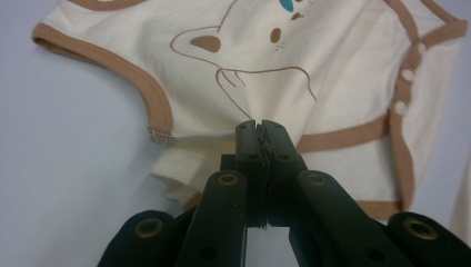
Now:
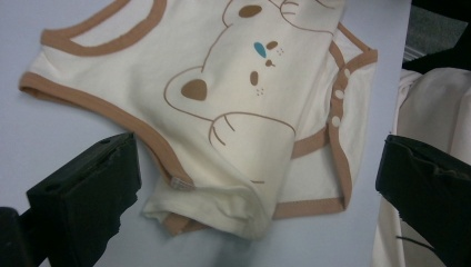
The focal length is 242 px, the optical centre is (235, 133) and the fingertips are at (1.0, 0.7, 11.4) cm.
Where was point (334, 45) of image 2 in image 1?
[408, 13]
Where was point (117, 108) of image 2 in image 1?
[120, 58]
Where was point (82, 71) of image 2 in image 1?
[94, 24]
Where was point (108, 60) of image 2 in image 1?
[120, 15]
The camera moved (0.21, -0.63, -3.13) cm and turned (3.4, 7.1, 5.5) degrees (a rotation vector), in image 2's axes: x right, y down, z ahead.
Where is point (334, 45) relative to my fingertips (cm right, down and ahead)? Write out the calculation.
In image 1: (408, 13)
Lens distortion: small
With the camera's turn undone = (408, 13) rotated by (-3.4, -7.1, -5.5) degrees = (352, 25)
Disparity in y = 25 - 45 = -20 px
Pixels from centre = 25 - 133 = -108 px
Depth = (focal length × move down - pixels from centre × move ahead) / disparity = (242 × (-0.63) - (-108) × (-3.13)) / (-20) = (-152.46 - 338.04) / (-20) = -490.5 / (-20) = 24.5 cm
Right of the camera ≈ 10.1 cm
Down from the camera ≈ -9.1 cm
From the fingertips = (right, down, depth) - fingertips = (10.1, -9.1, 24.5) - (1.0, 0.7, 11.4) = (9.1, -9.8, 13.1) cm
Between the fingers? no
